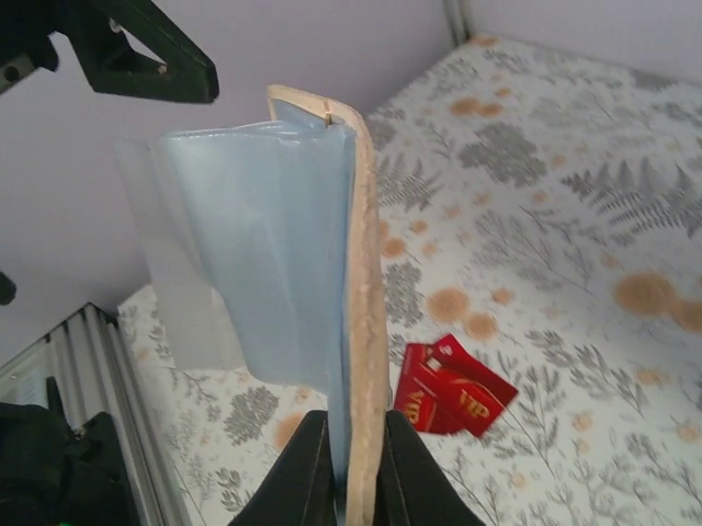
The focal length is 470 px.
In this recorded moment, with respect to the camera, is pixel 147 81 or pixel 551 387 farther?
pixel 551 387

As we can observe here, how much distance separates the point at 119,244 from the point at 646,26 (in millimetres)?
724

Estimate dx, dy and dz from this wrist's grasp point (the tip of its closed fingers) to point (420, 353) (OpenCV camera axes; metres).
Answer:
(0.064, 0.051, 0.353)

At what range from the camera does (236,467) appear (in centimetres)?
44.7

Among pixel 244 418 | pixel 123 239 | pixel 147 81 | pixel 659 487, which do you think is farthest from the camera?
pixel 123 239

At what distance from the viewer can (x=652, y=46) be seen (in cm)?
54.6

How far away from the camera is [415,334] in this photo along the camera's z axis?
464 mm

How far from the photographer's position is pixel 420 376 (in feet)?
1.426

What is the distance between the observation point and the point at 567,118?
1.866ft

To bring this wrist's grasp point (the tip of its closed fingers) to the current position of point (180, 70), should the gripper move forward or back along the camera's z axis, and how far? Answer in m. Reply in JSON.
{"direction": "forward", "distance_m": 0.064}

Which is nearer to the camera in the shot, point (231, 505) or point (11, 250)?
point (231, 505)

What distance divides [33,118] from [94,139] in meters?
0.066

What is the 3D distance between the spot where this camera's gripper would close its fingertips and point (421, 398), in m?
0.342

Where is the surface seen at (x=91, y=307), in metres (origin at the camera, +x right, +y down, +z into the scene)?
(-0.379, 0.065, 0.684)

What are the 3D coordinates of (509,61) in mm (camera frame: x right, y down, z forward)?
(230, -292, 682)

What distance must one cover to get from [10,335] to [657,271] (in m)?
0.791

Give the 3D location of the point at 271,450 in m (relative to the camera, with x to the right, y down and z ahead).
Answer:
(-0.076, 0.178, 0.444)

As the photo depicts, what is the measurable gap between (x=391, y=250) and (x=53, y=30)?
402mm

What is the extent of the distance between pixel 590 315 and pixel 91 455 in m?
0.522

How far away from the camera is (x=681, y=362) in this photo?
36.2 centimetres

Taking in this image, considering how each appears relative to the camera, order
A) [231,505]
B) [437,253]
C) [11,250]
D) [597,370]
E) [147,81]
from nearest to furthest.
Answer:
1. [147,81]
2. [597,370]
3. [231,505]
4. [437,253]
5. [11,250]

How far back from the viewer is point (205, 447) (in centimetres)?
47.3

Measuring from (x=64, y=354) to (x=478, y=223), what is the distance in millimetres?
574

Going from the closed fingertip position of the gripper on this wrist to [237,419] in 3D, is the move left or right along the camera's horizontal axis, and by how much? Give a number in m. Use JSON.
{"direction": "left", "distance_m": 0.119}

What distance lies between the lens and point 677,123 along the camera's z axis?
50.5 centimetres

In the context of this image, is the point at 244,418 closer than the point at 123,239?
Yes

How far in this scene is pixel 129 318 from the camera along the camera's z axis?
2.106 feet
